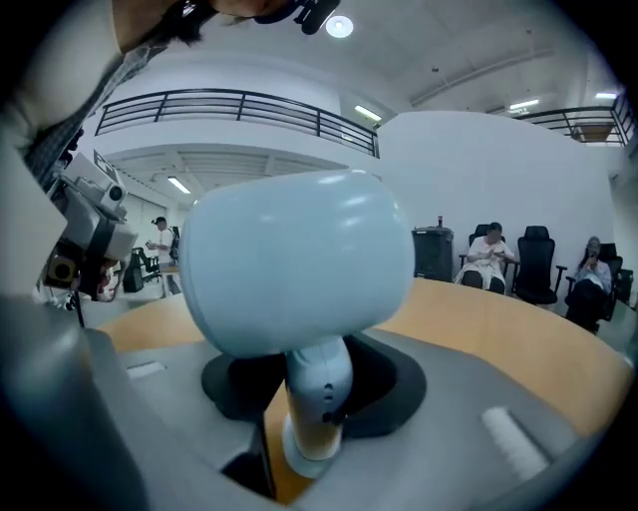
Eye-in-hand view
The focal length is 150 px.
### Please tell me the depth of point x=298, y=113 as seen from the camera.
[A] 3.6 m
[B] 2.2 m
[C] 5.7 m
[B]

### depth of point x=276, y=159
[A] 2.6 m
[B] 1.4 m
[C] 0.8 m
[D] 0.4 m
[A]

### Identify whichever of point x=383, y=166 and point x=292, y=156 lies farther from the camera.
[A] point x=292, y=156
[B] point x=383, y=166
[B]

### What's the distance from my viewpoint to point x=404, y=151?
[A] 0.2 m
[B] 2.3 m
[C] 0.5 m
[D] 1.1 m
[B]

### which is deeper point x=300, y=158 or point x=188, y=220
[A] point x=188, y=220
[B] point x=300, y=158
[B]

